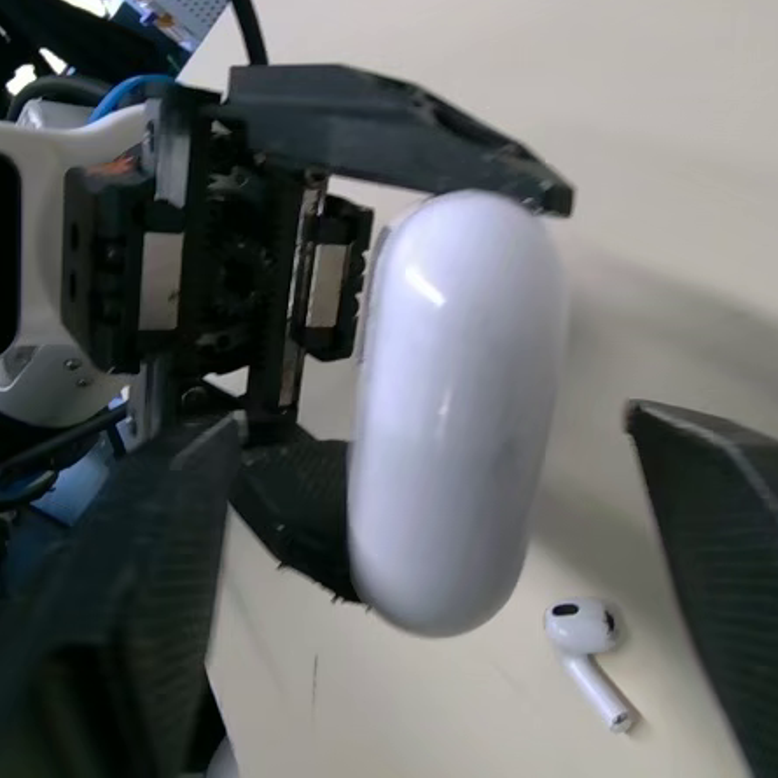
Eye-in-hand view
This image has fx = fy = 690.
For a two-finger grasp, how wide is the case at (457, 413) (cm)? 2.3 cm.
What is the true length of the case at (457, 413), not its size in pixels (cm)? 5.4 cm.
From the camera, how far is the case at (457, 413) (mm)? 73 mm.
